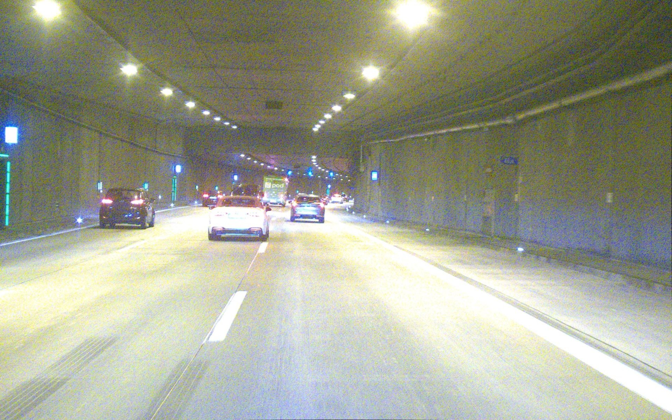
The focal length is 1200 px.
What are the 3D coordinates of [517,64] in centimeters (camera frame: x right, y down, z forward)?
(467, -357, 3046)

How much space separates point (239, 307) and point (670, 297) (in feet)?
22.2

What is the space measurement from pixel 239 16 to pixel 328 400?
15554 millimetres

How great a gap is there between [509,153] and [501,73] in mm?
5907

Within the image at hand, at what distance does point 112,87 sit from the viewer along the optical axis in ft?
152

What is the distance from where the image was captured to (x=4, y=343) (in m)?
12.2

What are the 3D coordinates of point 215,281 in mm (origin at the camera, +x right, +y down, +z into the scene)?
(-2038, 1285, 20569)

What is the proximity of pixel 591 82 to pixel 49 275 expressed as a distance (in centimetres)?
1239

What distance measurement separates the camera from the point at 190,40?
2780 cm

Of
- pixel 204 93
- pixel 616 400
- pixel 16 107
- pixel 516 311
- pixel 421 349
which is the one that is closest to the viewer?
pixel 616 400

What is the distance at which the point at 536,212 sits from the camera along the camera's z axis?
33.9 meters

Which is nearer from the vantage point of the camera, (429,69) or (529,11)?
(529,11)

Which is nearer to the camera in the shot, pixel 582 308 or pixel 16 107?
pixel 582 308

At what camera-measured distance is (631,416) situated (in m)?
8.40

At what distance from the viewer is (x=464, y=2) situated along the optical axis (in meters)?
22.1

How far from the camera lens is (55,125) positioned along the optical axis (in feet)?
151

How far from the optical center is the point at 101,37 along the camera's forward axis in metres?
27.9

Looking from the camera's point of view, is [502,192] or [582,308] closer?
[582,308]

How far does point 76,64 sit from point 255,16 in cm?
1233

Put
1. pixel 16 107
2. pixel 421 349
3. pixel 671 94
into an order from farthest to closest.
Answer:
pixel 16 107
pixel 671 94
pixel 421 349

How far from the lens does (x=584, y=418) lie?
329 inches

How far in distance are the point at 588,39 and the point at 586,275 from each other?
15.5ft

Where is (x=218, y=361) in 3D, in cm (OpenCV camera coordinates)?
(-107, 143, 1116)
